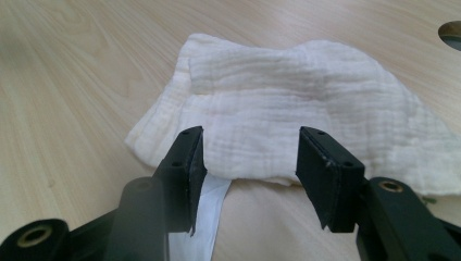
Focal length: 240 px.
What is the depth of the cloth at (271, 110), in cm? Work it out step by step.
True span ≈ 21.6 cm
Opposite edges: (155, 102), (443, 122)
Span in pixels = √((443 - 155)² + (122 - 102)²) = 289 px
Distance = focal length × true span / span in pixels = 240 × 21.6 / 289 = 17.9 cm
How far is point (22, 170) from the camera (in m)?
0.191
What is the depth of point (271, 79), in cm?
18.5
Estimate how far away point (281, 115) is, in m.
0.180
